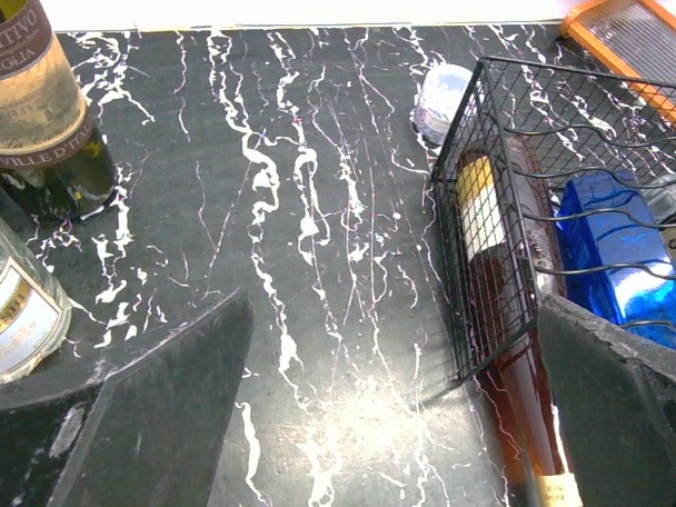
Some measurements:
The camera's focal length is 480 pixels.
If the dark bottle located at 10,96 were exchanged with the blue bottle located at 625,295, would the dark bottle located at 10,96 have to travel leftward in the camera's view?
no
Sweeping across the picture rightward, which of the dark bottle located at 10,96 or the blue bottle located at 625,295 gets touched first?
the dark bottle
